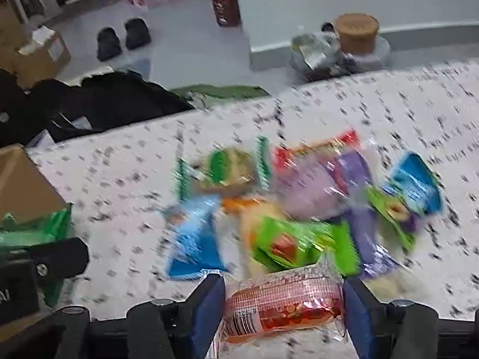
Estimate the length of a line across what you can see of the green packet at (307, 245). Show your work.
Physical size: about 6.0 cm
Edge pixels: (254, 243), (355, 248)
Size in pixels = sqrt((355 - 254)^2 + (248 - 243)^2) = 101 px
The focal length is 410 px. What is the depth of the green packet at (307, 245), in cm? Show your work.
Distance = focal length * physical size / size in pixels = 410 * 6.0 / 101 = 24.4 cm
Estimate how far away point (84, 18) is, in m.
2.29
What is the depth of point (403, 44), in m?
1.34
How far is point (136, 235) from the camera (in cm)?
32.6
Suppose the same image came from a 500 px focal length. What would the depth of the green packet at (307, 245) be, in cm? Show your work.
Distance = focal length * physical size / size in pixels = 500 * 6.0 / 101 = 29.7 cm
